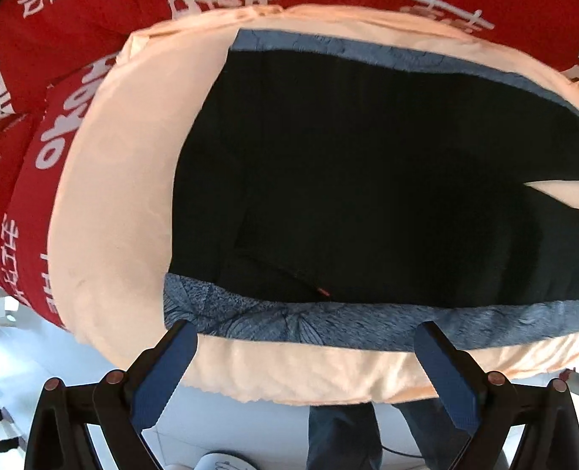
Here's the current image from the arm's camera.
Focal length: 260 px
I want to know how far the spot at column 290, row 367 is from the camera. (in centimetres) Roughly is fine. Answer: 21cm, roughly.
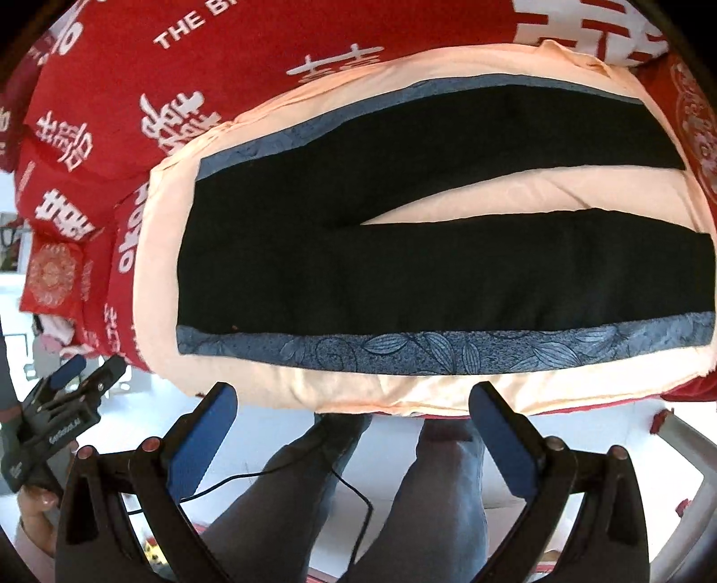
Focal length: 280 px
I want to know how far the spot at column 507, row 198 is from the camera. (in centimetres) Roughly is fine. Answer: 24cm, roughly.
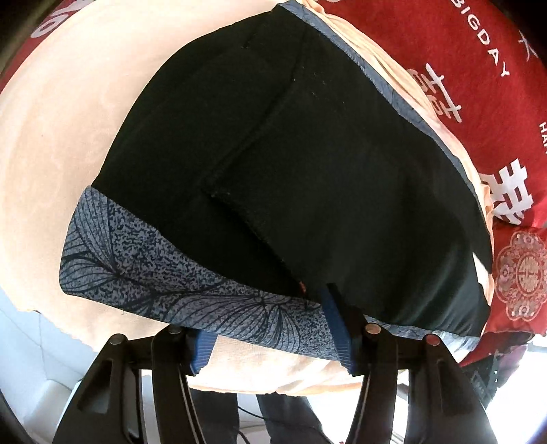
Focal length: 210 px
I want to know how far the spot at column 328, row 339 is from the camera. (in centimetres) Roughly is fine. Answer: 13cm, roughly.
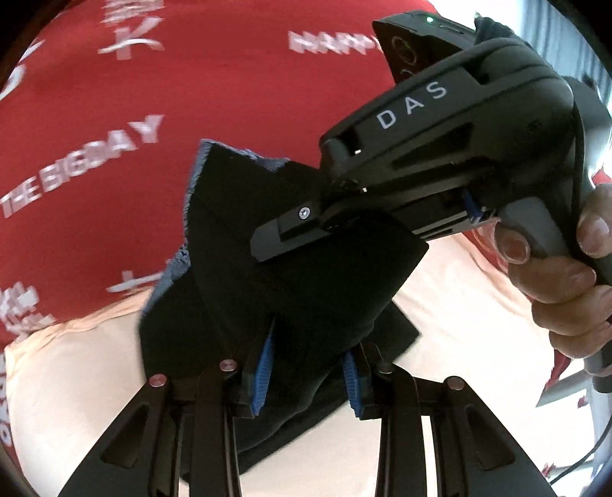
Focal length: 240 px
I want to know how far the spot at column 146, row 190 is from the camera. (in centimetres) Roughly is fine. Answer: 20cm, roughly.
